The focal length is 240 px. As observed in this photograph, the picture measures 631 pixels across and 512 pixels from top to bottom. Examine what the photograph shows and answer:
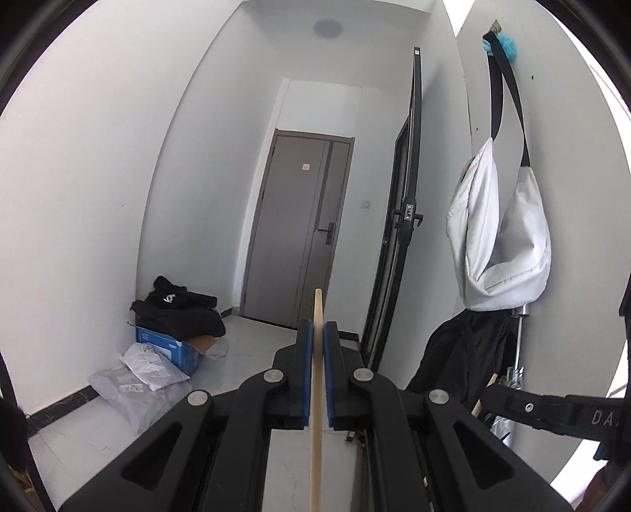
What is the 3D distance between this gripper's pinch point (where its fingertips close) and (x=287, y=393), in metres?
0.060

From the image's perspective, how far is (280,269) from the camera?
2334mm

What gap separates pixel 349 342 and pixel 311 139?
2028 mm

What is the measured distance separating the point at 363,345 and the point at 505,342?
1811 mm

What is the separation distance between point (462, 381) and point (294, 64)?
2.856 meters

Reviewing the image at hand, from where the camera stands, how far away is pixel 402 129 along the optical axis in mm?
1609

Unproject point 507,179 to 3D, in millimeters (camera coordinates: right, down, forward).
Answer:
(395, -184, 357)

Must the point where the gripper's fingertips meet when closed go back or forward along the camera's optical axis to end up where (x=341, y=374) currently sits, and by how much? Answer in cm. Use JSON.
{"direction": "back", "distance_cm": 5.2}

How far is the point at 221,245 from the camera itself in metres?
1.878

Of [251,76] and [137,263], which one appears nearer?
[137,263]

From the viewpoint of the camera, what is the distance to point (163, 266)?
1.163 m

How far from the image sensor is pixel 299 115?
220.2 centimetres

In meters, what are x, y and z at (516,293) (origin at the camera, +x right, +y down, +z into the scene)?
(0.286, 0.035, 0.256)

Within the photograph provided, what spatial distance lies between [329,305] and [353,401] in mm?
2265

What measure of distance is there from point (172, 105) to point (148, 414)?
1349 millimetres

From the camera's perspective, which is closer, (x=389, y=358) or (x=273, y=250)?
(x=389, y=358)

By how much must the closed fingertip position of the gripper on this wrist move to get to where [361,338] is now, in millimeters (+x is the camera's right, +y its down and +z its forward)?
(442, 626, 2105)

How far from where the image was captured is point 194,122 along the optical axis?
3.571ft

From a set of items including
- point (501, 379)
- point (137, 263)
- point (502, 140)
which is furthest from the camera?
point (137, 263)

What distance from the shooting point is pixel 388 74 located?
6.213ft

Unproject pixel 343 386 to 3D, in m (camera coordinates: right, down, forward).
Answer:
(0.009, 0.039, 0.073)

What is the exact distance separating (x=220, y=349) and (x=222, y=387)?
15.01 inches

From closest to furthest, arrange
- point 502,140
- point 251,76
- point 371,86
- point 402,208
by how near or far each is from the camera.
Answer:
1. point 502,140
2. point 402,208
3. point 251,76
4. point 371,86

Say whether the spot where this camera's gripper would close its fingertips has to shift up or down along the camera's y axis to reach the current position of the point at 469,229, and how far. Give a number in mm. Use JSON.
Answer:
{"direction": "up", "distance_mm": 93}

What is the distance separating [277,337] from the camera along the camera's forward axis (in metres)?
2.023

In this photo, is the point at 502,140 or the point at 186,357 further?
the point at 186,357

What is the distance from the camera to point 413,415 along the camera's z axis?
0.061 metres
